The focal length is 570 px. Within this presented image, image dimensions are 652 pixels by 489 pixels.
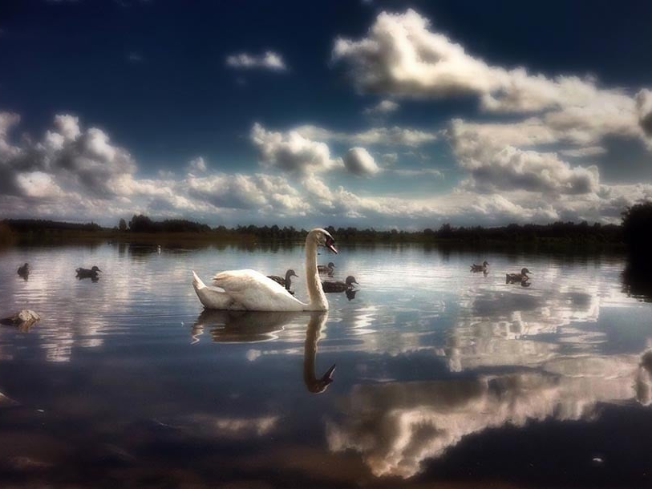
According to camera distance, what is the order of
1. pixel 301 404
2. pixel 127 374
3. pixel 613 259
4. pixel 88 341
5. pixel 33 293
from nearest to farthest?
pixel 301 404
pixel 127 374
pixel 88 341
pixel 33 293
pixel 613 259

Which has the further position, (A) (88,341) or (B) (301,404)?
(A) (88,341)

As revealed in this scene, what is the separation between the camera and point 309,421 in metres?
5.87

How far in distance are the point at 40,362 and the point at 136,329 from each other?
9.66 feet

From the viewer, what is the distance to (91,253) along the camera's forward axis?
4418 cm

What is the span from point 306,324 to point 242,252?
40.3m

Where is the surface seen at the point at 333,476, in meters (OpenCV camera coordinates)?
(0.06, 1.93, 4.70)

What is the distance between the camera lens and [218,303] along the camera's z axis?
13.6 m

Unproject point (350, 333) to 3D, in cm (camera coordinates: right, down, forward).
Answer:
(47, 172, 1095)

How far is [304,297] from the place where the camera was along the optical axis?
689 inches

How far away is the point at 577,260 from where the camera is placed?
43599 millimetres

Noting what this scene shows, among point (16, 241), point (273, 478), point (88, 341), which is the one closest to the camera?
point (273, 478)

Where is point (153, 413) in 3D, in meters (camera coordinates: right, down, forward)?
(-1.84, 1.81, 6.14)

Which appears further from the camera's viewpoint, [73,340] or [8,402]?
[73,340]

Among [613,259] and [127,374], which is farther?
[613,259]

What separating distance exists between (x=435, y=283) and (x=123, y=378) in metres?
16.1

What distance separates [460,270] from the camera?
1201 inches

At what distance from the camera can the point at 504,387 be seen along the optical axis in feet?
23.4

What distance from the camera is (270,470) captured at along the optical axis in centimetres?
477

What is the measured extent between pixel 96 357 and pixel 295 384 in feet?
11.1

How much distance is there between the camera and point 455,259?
4404 centimetres

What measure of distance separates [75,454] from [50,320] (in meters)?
7.86

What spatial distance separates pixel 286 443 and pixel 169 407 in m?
1.71
